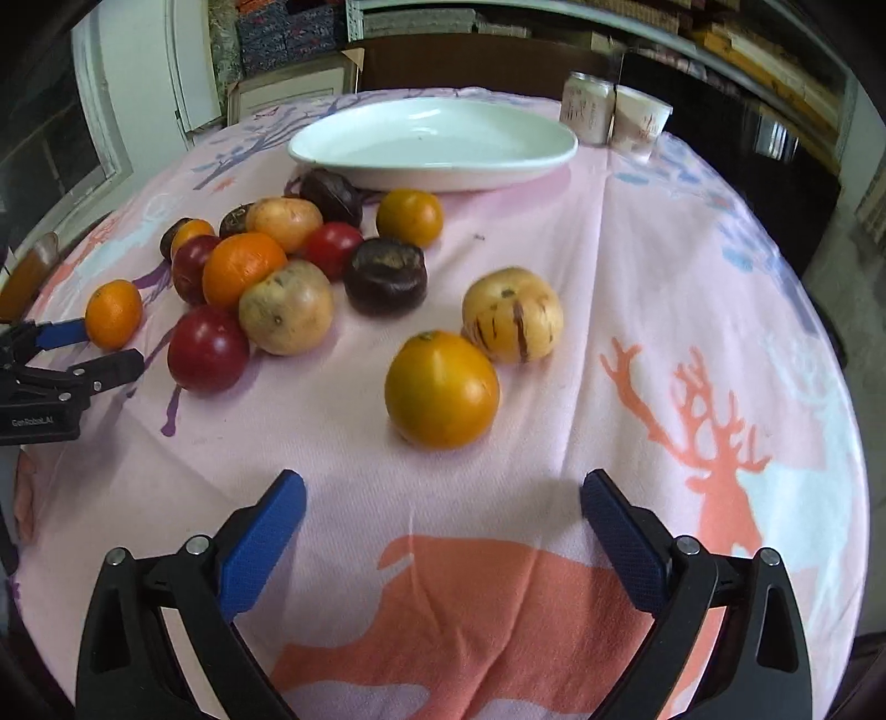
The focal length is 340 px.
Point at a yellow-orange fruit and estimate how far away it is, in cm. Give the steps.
Pixel: (442, 389)
Opposite edges: (419, 446), (465, 338)
Size in pixels = sqrt((465 - 419)**2 + (446 - 338)**2) = 117 px
Real size ~ 3.7 cm
Depth = focal length * real size / size in pixels = 340 * 3.7 / 117 = 10.8 cm
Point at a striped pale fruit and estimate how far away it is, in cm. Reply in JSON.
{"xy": [513, 314], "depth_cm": 11.7}
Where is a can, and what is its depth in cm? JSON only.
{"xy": [587, 108], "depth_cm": 27.9}
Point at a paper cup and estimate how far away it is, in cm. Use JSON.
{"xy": [640, 122], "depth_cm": 26.0}
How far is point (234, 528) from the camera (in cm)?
7.1
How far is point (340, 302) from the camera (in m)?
0.162
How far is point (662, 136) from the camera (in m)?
0.387
